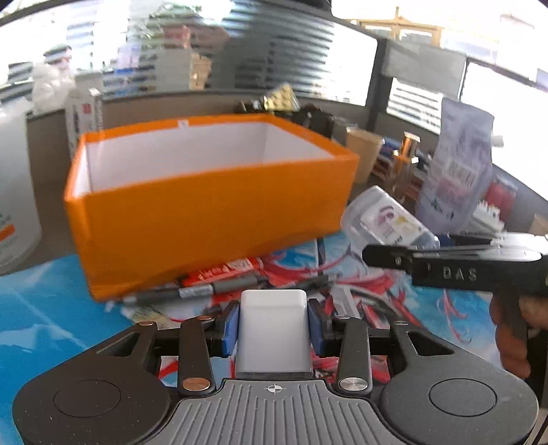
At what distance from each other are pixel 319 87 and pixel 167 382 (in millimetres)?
631

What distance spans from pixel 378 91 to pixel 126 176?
658mm

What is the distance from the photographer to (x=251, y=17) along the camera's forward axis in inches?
16.04

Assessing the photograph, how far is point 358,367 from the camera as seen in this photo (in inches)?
2.51

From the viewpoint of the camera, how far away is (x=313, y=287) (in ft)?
0.81

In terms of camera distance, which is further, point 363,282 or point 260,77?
point 260,77

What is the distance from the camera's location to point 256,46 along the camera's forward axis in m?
0.45

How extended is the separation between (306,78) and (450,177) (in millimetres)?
386

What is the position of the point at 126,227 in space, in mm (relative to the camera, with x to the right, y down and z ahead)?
(-108, 2, 176)

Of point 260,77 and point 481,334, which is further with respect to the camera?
point 260,77

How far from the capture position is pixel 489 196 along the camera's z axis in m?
0.38

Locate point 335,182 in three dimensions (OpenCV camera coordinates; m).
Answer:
(0.065, -0.043, 0.277)

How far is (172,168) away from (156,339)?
32.8 centimetres

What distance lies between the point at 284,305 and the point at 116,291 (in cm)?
16.0

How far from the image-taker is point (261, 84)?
1.662 feet

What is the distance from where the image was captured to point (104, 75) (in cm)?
34.4

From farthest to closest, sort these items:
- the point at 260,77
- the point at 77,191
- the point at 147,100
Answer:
the point at 260,77
the point at 147,100
the point at 77,191

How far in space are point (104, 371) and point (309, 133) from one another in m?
0.35

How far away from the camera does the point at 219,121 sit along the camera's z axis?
14.54 inches

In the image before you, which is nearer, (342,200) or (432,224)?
(342,200)

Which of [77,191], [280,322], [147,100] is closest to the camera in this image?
[280,322]

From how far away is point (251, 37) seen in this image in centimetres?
43.6

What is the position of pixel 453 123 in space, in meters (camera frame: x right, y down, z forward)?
(0.265, -0.153, 0.314)
